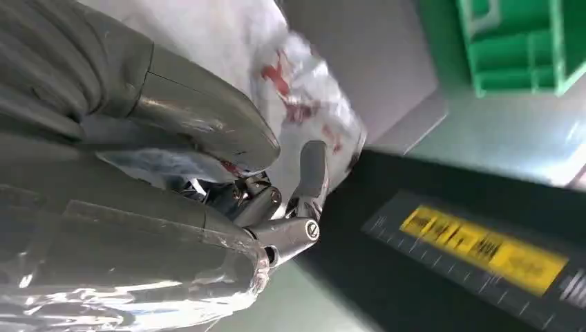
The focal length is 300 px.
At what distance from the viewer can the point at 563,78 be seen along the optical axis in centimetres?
35.4

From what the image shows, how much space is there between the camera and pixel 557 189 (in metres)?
0.15

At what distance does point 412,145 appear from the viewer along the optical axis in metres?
0.38

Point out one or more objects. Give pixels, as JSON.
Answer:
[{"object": "crumpled parcel", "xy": [305, 104]}]
